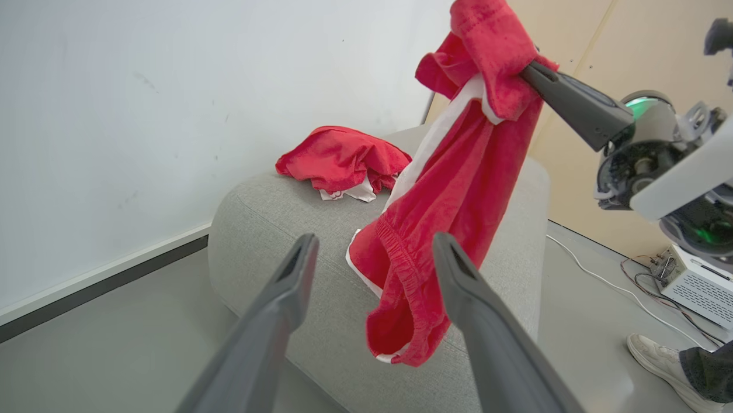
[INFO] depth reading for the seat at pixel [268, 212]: 18.0 inches
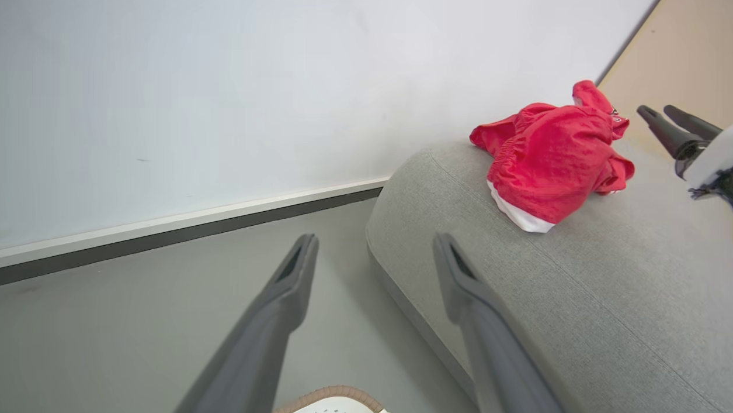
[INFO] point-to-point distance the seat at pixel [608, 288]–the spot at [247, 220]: 25.5 inches
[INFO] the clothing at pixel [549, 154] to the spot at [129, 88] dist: 21.9 inches
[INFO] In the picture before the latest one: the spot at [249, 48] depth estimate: 25.2 inches
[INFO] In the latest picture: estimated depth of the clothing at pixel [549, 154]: 14.2 inches
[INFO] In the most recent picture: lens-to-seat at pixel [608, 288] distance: 12.6 inches
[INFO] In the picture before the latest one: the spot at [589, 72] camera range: 47.2 inches
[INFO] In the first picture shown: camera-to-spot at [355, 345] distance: 15.0 inches
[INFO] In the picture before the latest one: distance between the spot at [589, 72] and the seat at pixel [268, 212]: 57.4 inches
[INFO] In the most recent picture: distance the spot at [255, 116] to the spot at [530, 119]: 17.3 inches
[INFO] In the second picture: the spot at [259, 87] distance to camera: 18.8 inches
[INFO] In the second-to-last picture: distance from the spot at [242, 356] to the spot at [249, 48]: 28.8 inches
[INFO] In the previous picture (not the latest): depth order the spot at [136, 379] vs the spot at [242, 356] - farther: the spot at [136, 379]
